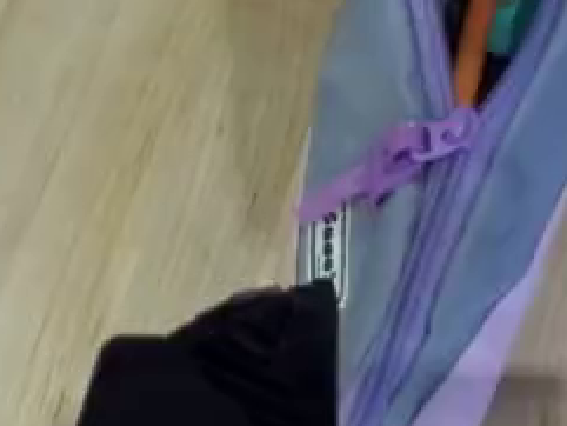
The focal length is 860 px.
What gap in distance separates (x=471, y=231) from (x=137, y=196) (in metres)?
0.15

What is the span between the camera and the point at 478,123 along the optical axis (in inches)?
9.20

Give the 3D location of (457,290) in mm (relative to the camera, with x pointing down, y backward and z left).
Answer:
(21, -230, -47)

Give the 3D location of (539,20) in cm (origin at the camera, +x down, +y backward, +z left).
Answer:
(-5.7, -24.9, -7.6)

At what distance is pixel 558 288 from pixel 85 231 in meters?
0.18

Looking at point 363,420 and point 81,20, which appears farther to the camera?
point 81,20

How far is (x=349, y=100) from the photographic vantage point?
0.914ft

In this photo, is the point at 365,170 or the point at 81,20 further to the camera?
the point at 81,20

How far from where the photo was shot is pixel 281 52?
0.35m

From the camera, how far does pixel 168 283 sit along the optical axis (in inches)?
12.88

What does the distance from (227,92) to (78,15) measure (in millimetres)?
72

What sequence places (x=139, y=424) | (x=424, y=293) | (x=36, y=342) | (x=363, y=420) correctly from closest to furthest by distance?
1. (x=139, y=424)
2. (x=424, y=293)
3. (x=363, y=420)
4. (x=36, y=342)

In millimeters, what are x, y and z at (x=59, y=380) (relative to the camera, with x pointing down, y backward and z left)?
(62, -320, 82)

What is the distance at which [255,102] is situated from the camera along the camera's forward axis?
34.6 cm

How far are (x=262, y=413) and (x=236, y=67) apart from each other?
0.25 meters

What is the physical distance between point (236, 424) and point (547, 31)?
173 mm

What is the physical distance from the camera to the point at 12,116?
1.159 feet

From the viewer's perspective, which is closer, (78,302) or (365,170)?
(365,170)

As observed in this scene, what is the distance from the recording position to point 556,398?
30.2 cm

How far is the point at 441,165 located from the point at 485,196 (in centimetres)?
1.5

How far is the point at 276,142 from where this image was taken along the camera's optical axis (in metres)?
0.34

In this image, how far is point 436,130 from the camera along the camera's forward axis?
23.5 cm

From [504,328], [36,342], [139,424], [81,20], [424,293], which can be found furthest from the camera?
[81,20]
